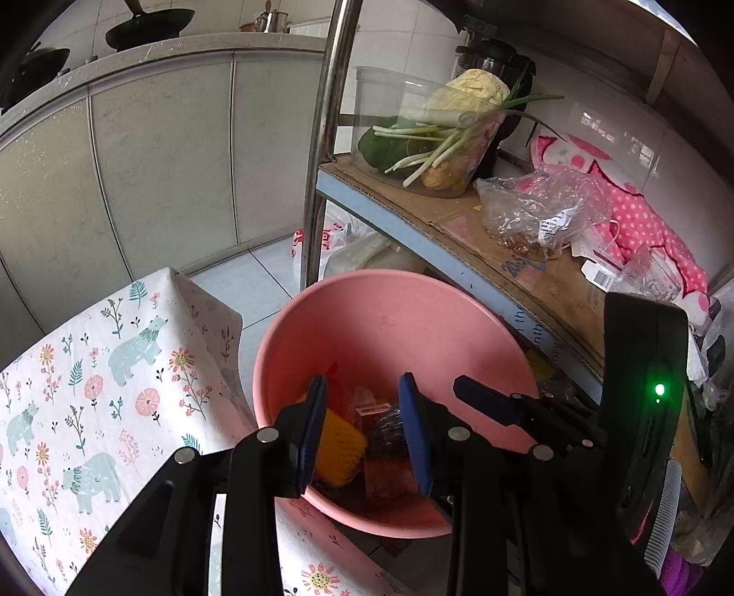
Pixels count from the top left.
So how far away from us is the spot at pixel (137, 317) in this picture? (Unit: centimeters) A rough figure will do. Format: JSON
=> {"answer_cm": 18}
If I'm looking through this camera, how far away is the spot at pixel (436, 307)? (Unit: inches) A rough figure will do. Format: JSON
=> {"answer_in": 11}
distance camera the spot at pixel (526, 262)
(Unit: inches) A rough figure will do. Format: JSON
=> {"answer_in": 11}
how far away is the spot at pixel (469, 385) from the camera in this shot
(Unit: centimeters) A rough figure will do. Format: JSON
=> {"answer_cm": 18}
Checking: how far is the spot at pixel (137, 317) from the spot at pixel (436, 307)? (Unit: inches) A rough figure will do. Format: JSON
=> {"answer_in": 11}
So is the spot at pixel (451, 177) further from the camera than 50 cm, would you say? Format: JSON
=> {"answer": false}
